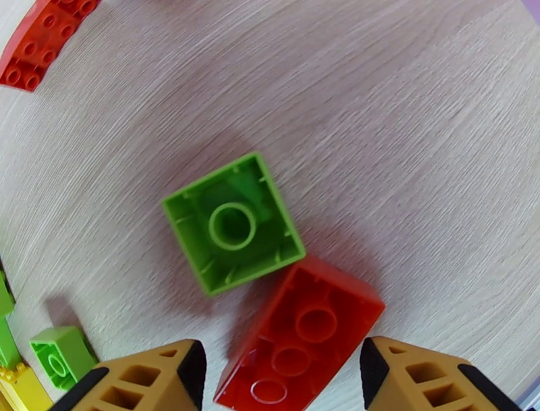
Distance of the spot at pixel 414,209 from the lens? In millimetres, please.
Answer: 97
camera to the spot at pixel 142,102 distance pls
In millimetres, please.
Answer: 95
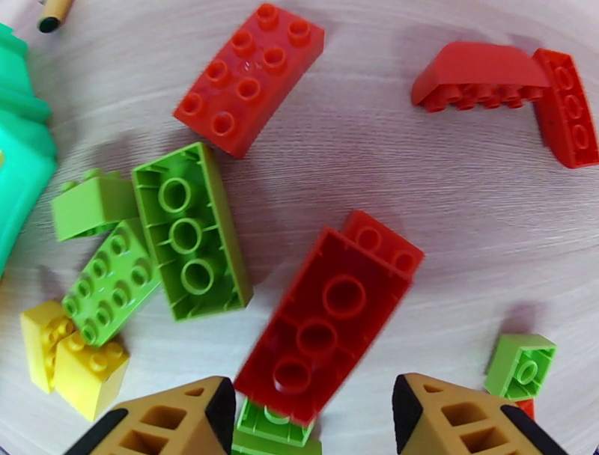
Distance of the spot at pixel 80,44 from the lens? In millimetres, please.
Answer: 121
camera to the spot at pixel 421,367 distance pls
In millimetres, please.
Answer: 138
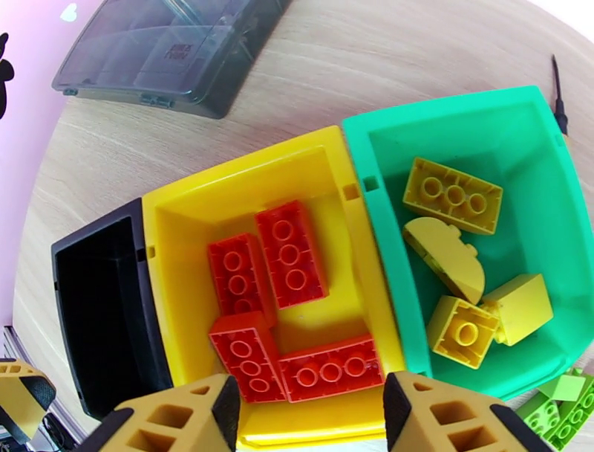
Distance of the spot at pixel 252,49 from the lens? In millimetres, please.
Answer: 234
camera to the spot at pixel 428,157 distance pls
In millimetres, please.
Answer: 183
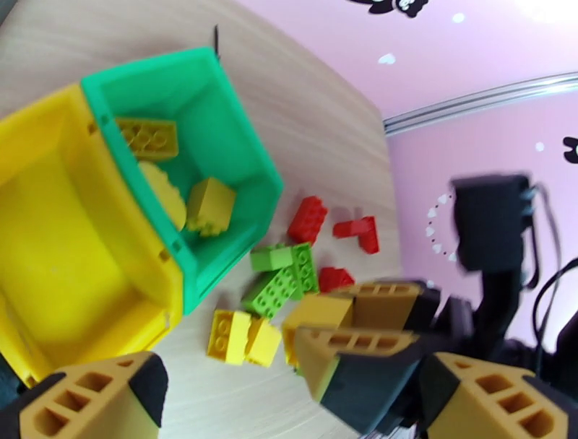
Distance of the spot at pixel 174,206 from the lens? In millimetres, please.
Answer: 222
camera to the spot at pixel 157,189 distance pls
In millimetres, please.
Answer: 213
